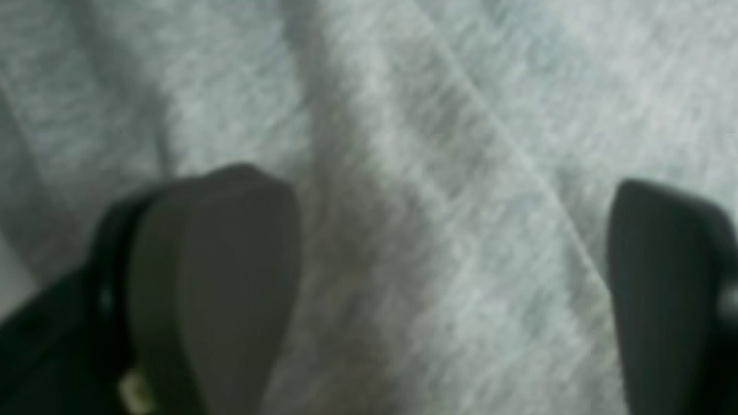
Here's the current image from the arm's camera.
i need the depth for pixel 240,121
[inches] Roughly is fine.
7 in or so.
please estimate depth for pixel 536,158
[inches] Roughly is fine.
It's about 7 in away.
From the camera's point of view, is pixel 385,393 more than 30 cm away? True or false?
False
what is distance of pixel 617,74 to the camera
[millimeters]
Depth: 180 mm.
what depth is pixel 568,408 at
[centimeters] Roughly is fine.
It's about 16 cm away.
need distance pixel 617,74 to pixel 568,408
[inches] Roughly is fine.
approx 4 in
